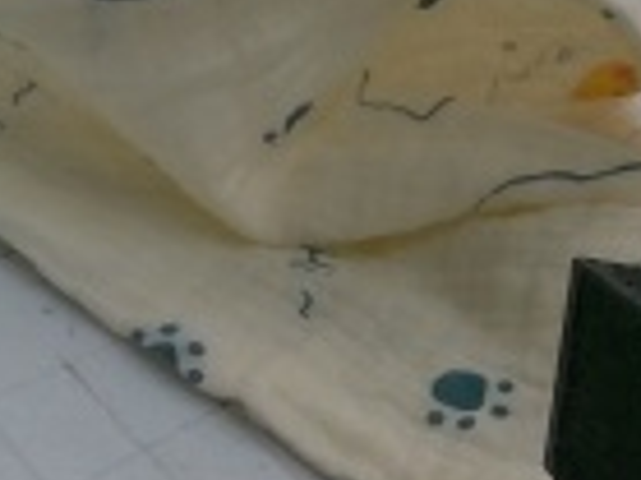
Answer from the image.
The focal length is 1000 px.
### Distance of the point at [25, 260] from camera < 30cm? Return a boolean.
true

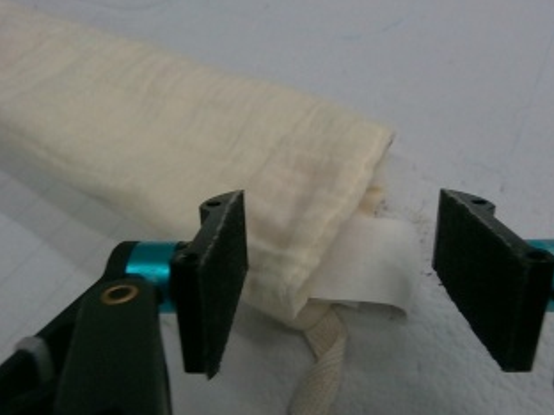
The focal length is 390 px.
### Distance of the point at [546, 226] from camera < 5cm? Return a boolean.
false

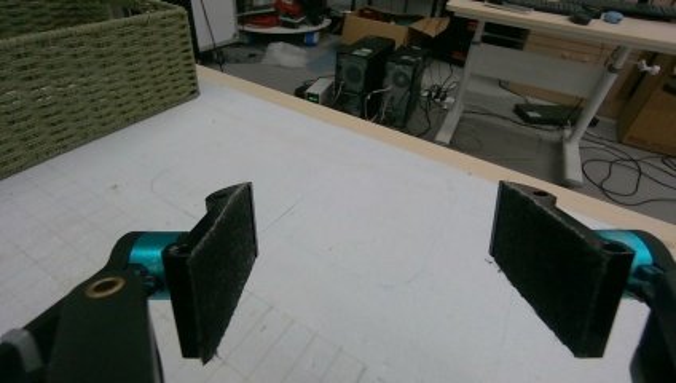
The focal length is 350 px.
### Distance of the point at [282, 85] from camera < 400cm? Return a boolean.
true

